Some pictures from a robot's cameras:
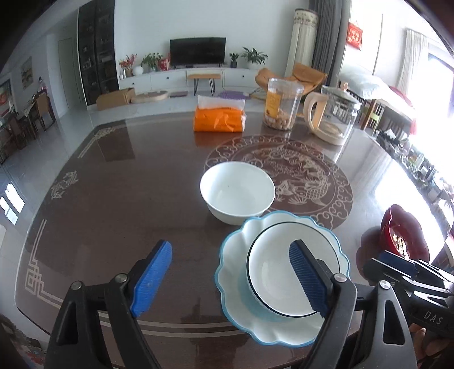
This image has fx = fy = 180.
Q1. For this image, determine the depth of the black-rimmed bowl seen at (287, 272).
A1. 18 cm

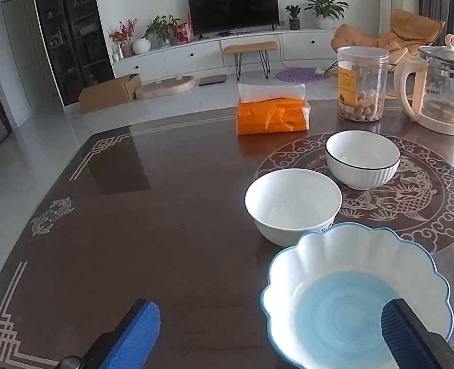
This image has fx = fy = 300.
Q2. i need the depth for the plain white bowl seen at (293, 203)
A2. 37 cm

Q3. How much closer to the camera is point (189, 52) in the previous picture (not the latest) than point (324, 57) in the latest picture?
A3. 66 cm

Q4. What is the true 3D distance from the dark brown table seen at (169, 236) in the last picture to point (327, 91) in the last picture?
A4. 200 cm

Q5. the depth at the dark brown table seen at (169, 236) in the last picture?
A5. 40 cm

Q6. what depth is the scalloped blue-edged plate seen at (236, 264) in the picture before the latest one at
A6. 19 cm

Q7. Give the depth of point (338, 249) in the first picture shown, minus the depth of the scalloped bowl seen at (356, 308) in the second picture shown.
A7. -5 cm

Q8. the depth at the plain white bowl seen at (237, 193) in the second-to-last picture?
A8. 29 cm

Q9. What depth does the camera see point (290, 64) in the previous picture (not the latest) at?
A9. 208 cm

